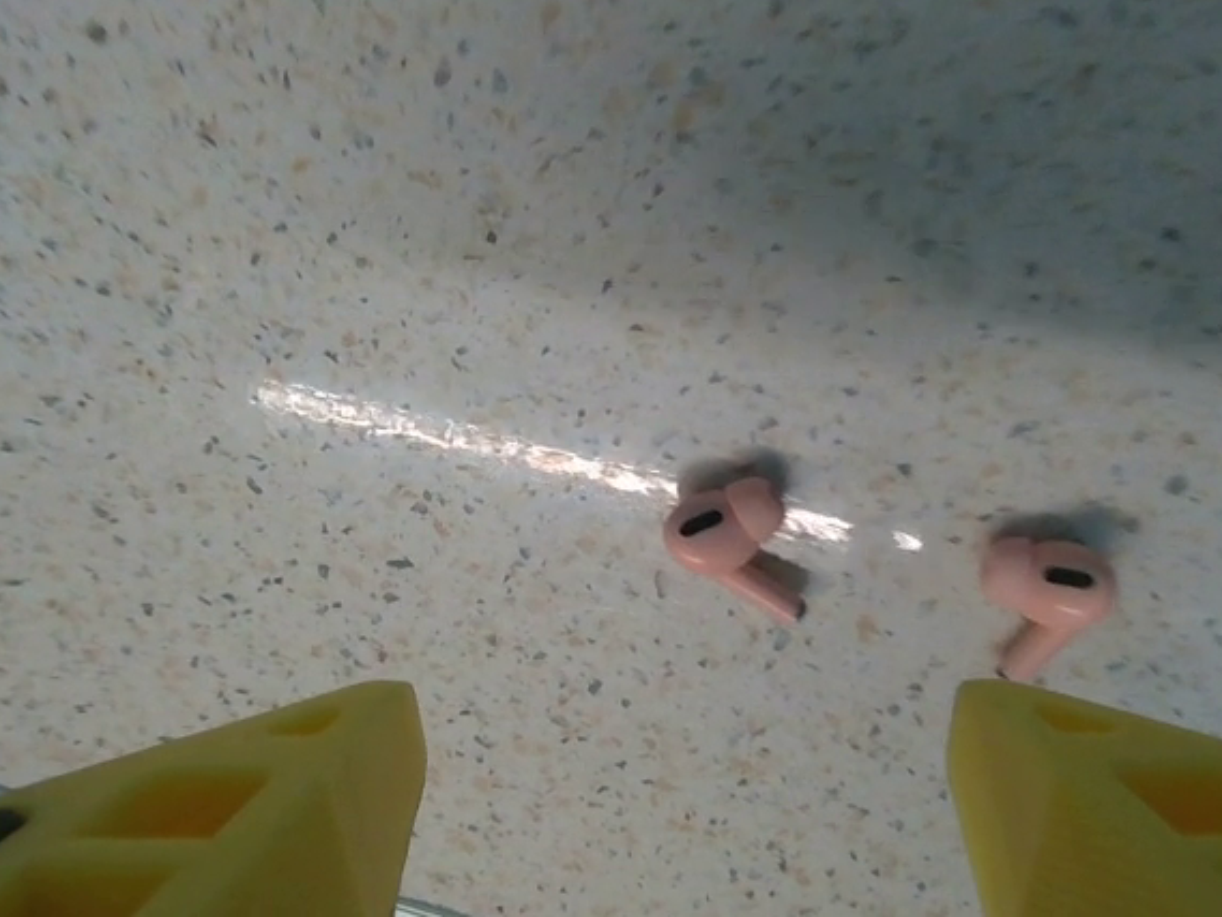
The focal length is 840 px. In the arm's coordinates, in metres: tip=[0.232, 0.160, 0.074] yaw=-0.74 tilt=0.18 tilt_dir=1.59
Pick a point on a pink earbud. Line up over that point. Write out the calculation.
Pink earbud: pixel (1051, 583)
Where the gripper would land: (723, 503)
Error right in the picture ≈ 0.056 m
Error up in the picture ≈ -0.011 m
Picture right, in the arm's axes = (cos(yaw), sin(yaw)) = (cos(-0.74), sin(-0.74)) = (0.738, -0.674)
Picture up, in the arm's axes = (-sin(yaw), cos(yaw)) = (0.674, 0.738)
Move = error right × picture right + error up × picture up = 0.056 × (0.738, -0.674) + (-0.011) × (0.674, 0.738) = (0.034, -0.046) m
Target = tip + move = (0.232, 0.160) + (0.034, -0.046) = (0.266, 0.114) m
Distance to move = √(0.034² + (-0.046)²) = 0.057 m
Lined up before moving (within 0.02 m)? 0.057 ≥ 0.02, so no
